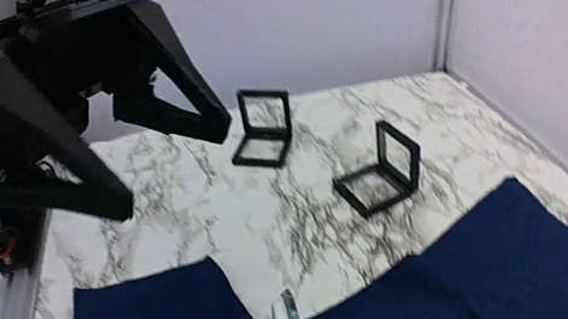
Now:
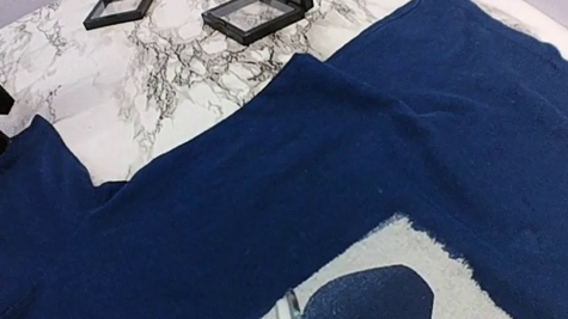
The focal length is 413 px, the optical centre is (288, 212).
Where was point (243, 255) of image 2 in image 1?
out of view
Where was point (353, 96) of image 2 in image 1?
[441, 285]
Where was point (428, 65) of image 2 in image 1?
[496, 260]
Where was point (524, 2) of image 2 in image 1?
out of view
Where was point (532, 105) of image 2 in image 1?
[564, 298]
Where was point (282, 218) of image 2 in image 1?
out of view
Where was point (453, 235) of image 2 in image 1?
out of view
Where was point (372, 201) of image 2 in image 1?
out of view
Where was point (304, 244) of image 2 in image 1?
out of view
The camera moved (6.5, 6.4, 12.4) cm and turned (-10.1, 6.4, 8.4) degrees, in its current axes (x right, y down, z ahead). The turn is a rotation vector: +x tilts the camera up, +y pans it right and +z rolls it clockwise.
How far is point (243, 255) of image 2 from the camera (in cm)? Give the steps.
Same point in image 1: out of view, so can't triangulate
Depth by eye ≈ 21.1 cm
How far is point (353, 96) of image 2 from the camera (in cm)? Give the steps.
Same point in image 1: (441, 285)
Lens distortion: too large to triangulate
Depth by eye ≈ 27.4 cm
